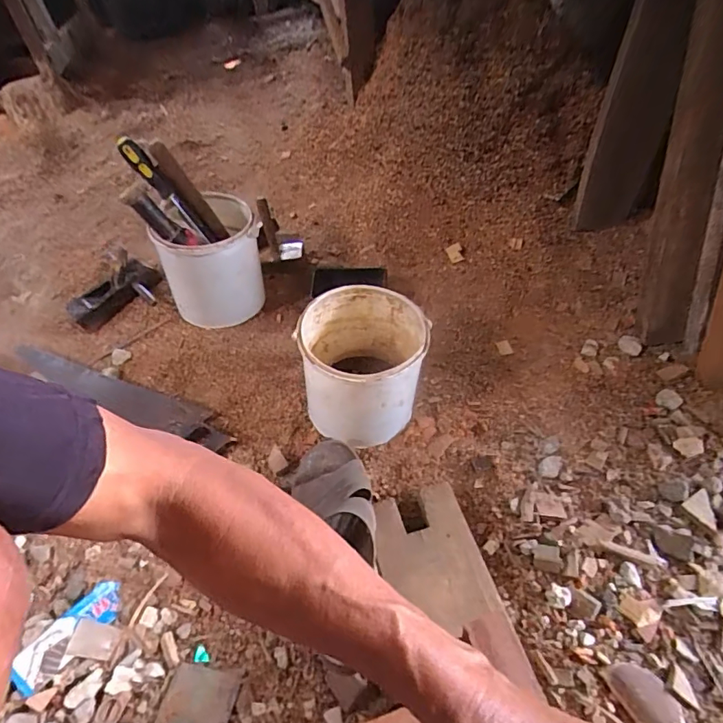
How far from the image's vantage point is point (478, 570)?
60.7cm

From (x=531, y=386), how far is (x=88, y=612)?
0.736 metres

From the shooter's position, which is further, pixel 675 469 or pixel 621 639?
pixel 675 469

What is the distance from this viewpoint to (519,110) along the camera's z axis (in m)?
1.072

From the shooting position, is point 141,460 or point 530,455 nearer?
point 141,460

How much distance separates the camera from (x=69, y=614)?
2.039 ft

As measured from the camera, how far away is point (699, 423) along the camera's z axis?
29.56 inches

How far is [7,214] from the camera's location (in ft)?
4.280

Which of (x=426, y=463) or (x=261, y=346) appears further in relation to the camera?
(x=261, y=346)

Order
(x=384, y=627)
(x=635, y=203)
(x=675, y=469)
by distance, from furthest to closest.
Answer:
1. (x=635, y=203)
2. (x=675, y=469)
3. (x=384, y=627)

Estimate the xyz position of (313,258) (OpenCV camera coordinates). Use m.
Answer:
(-0.109, -0.232, 1.088)

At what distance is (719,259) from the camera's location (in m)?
0.764

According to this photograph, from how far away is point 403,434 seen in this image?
76.9cm

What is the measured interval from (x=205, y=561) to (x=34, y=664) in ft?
1.570

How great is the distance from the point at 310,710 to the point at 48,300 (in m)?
0.925

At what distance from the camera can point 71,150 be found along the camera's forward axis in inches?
62.69

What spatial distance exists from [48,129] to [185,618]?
170.4 cm

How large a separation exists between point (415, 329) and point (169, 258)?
0.433 metres

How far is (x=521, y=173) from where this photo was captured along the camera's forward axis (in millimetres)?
1063

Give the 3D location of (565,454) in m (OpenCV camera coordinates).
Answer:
(0.312, 0.142, 0.735)

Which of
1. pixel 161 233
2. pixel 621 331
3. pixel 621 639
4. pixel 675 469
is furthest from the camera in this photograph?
pixel 621 331

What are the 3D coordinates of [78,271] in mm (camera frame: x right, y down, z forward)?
(-626, -199, 1067)

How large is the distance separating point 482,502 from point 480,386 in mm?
215
